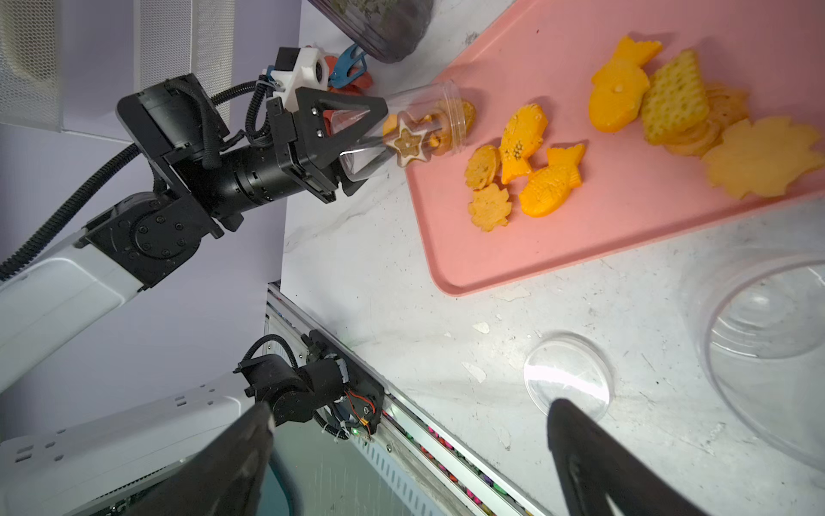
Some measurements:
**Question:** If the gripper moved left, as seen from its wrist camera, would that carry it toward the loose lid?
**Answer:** no

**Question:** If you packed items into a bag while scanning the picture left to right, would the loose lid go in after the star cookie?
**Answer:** yes

